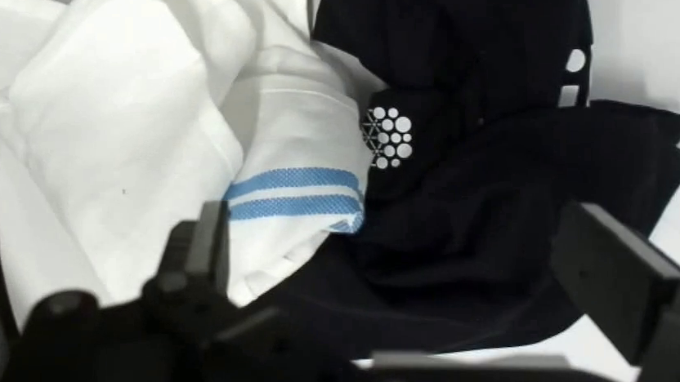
Where along the depth axis is pixel (213, 300), counting from the camera?
Options: 7 cm | 11 cm
11 cm
What is the distance between the camera and pixel (349, 222)?
Options: 9 cm | 32 cm | 5 cm | 17 cm
32 cm
Report the depth value at pixel (586, 309).
Options: 24 cm | 16 cm | 10 cm
16 cm
the depth at pixel (651, 255)?
Options: 4 cm | 14 cm | 8 cm | 2 cm
14 cm
Compute the depth of pixel (587, 353) in camera coordinates.
Options: 344 cm | 49 cm | 179 cm | 93 cm
49 cm
Guess how far pixel (515, 279) is from the lens.
Options: 74 cm | 41 cm
41 cm
Camera distance of pixel (655, 380)?
Options: 9 cm | 2 cm | 4 cm
9 cm
